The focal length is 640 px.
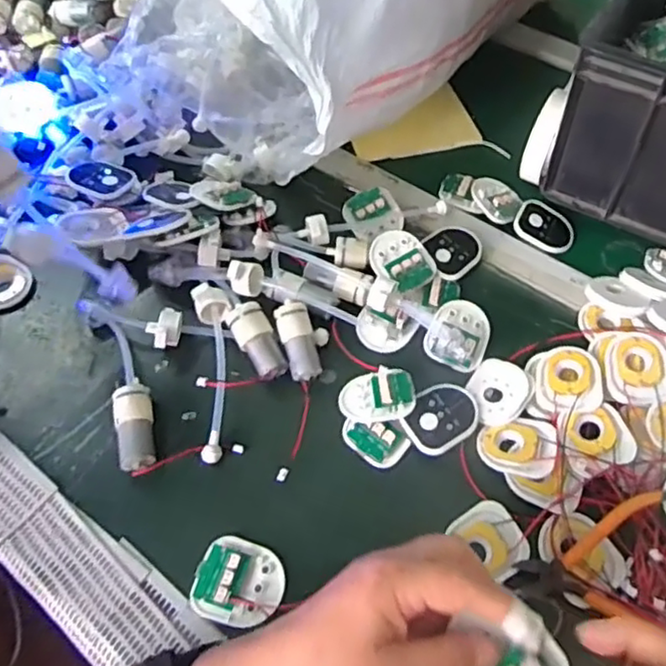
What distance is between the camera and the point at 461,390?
0.503 m

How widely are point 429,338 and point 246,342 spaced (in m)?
0.148

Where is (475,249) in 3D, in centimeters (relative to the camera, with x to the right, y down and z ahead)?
(12.9, -7.6, 56.6)

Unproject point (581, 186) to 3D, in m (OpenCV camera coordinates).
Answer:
(0.234, -0.139, 0.577)

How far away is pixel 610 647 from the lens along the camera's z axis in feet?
0.990

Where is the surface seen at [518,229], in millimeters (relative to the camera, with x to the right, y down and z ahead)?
(176, -99, 589)

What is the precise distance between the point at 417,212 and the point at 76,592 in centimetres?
40.0

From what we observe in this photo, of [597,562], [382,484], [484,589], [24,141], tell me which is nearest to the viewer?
[484,589]

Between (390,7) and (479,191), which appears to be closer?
(390,7)

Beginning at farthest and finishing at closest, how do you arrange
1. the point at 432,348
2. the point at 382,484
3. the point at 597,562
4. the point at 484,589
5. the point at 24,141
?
1. the point at 24,141
2. the point at 382,484
3. the point at 432,348
4. the point at 597,562
5. the point at 484,589

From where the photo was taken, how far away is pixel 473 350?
52.5 cm

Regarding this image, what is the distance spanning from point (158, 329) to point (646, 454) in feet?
1.247

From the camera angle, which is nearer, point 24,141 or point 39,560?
point 39,560

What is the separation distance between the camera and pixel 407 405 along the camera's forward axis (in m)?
0.497

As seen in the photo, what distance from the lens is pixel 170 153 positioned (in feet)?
2.091

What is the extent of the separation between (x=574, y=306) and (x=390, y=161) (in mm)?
253

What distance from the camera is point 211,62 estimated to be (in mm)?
622

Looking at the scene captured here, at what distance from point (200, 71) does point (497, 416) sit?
0.426 meters

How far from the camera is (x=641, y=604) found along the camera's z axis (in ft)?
1.400

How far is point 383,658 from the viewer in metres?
0.296

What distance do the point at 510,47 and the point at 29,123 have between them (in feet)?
1.876

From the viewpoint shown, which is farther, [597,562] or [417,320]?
[417,320]

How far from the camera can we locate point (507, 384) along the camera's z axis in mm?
507
